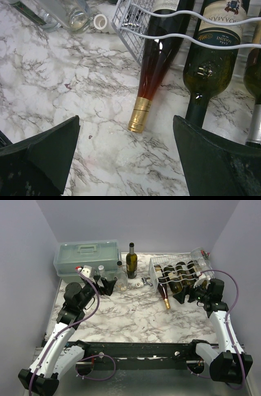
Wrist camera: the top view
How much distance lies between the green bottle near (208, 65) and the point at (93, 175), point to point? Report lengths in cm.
30.3

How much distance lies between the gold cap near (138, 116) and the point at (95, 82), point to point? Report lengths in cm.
15.8

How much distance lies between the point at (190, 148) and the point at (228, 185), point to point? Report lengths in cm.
3.8

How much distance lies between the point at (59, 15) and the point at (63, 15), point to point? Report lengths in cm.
1.8

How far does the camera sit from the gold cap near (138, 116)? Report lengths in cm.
28.4

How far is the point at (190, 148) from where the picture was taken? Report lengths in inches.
4.1

